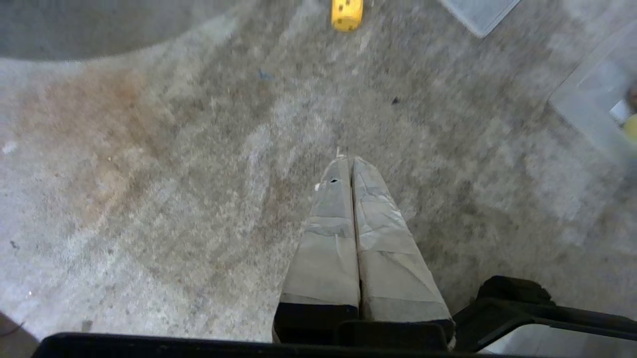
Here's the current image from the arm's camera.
What's the camera's distance to the surface at (x=212, y=29)? 56.2cm
The surface at (x=603, y=339) closer than the surface at (x=178, y=148)? Yes or no? yes
Now find how far the surface at (x=146, y=266) is from the surface at (x=162, y=196). 12.7cm
At what distance from the camera does the surface at (x=127, y=46) appear? 55.9cm
What is the distance between the camera and the surface at (x=162, y=196)? 56.0cm
does the surface at (x=146, y=266) exceed 100cm in distance from the camera
Yes or no? no
